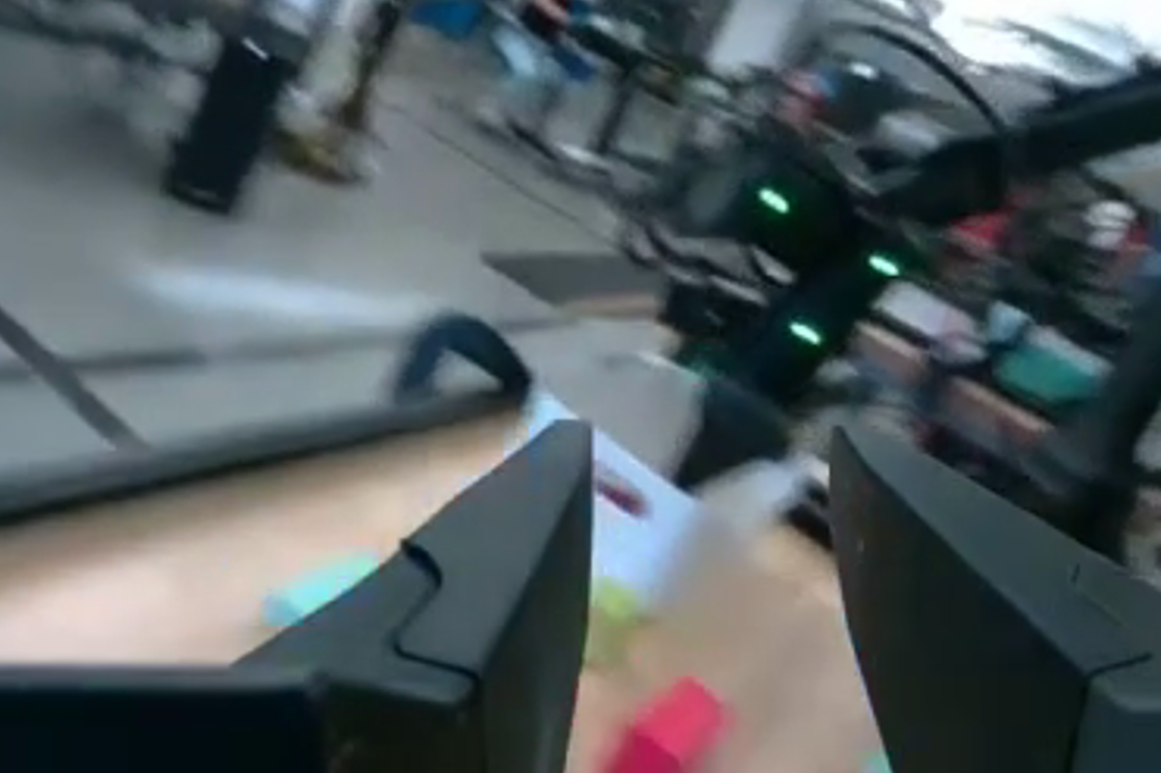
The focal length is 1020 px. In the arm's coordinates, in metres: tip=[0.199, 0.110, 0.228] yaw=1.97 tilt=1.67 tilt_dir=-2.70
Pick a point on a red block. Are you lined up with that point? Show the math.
Red block: pixel (674, 730)
Spot straight below the gripper: below the picture
Error right in the picture ≈ 0.104 m
Error up in the picture ≈ 0.271 m
Picture right, in the arm's axes = (cos(yaw), sin(yaw)) = (cos(1.97), sin(1.97)) = (-0.389, 0.921)
Picture up, in the arm's axes = (-sin(yaw), cos(yaw)) = (-0.921, -0.389)
Move = error right * picture right + error up * picture up = 0.104 * (-0.389, 0.921) + 0.271 * (-0.921, -0.389) = (-0.290, -0.010) m
New position = tip + move = (0.199, 0.110) + (-0.290, -0.010) = (-0.091, 0.100) m
Length of the move = sqrt((-0.290)^2 + (-0.010)^2) = 0.290 m
Lined up (within 0.02 m)? 0.290 >= 0.02, so no
